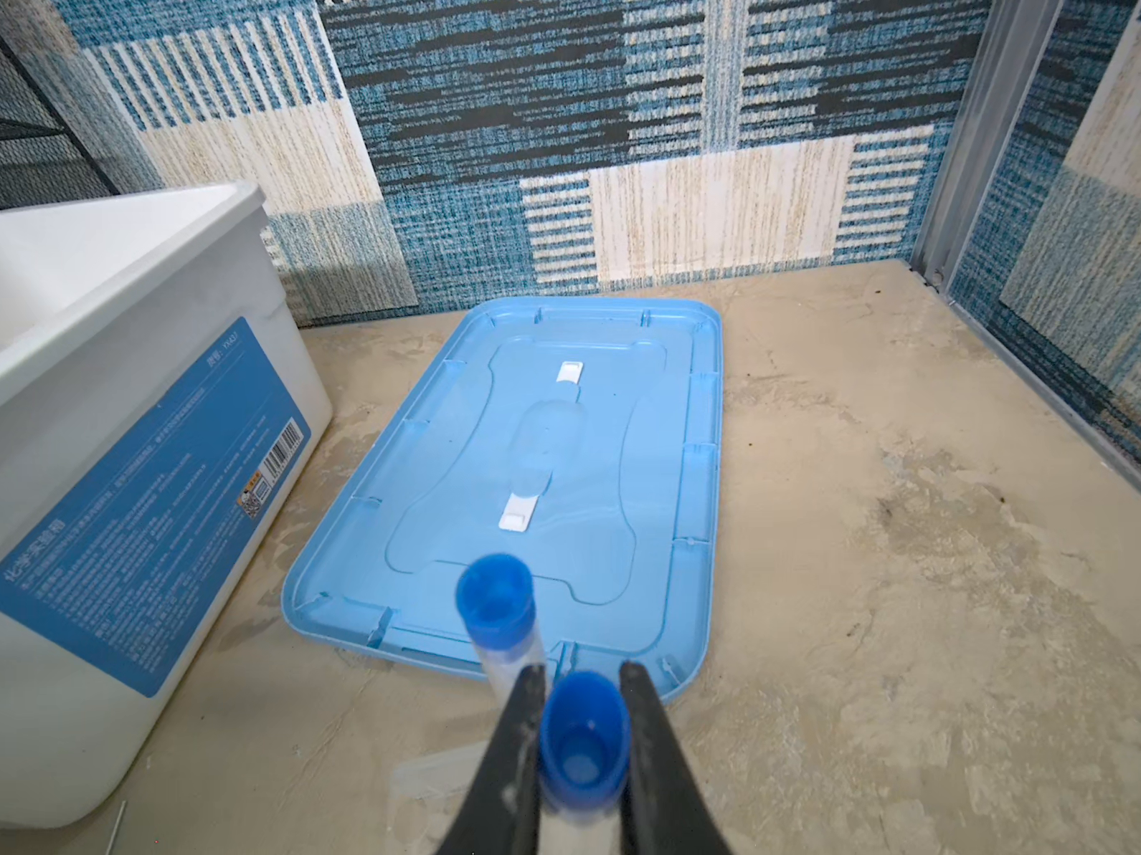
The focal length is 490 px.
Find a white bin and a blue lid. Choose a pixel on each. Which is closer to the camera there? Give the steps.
White bin: pixel (110, 378), depth: about 22.4 cm
Blue lid: pixel (583, 736), depth: about 7.8 cm
Compare the depths: 7.8 < 22.4
Closer to the camera: blue lid
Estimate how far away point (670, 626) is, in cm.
25.3
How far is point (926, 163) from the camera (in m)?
0.471
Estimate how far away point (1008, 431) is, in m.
0.323
